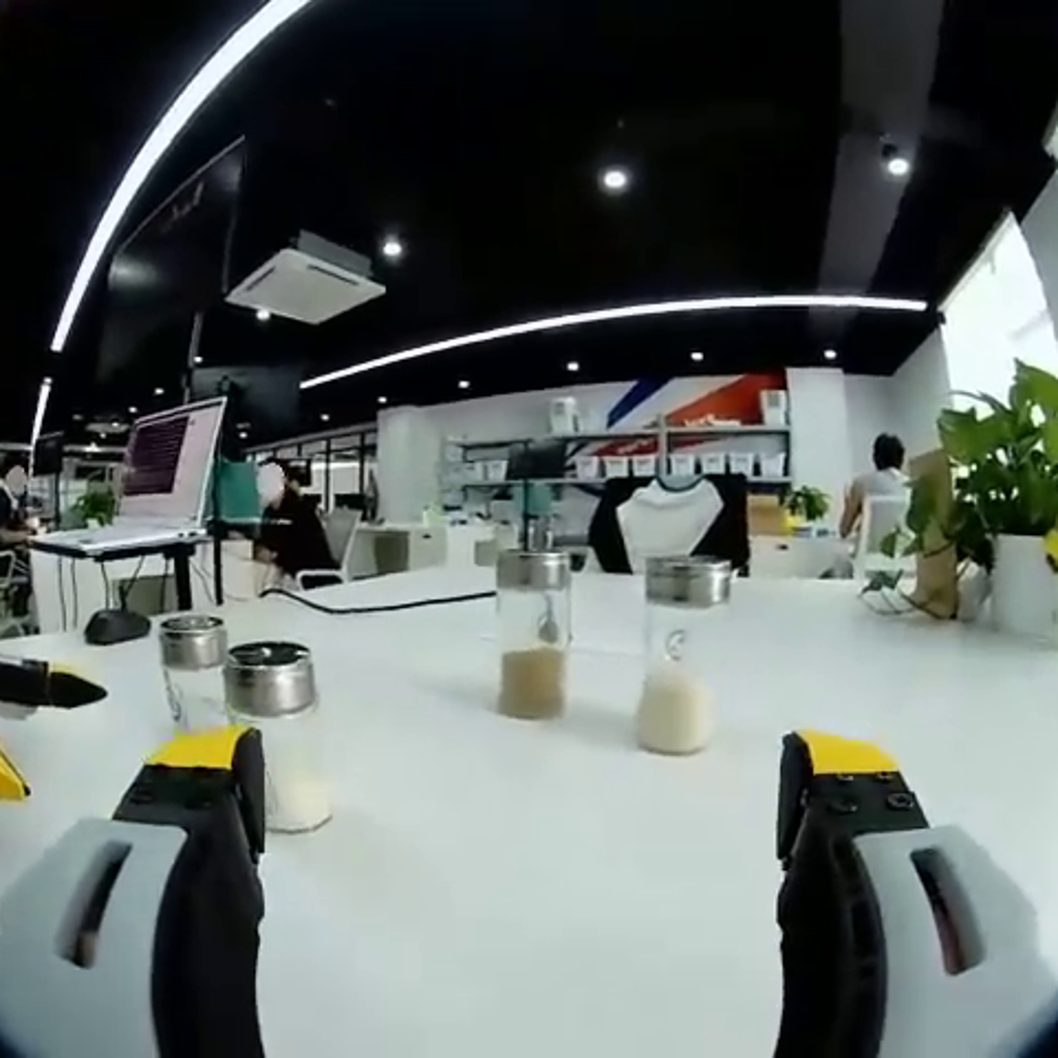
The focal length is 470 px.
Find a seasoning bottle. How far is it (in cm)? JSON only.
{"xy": [534, 578], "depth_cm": 31.7}
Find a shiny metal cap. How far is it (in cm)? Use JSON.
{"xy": [270, 682], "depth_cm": 16.5}
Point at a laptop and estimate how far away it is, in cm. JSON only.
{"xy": [166, 468], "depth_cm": 68.9}
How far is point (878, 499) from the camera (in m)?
1.808
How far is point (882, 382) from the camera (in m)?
3.821
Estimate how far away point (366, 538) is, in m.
3.954
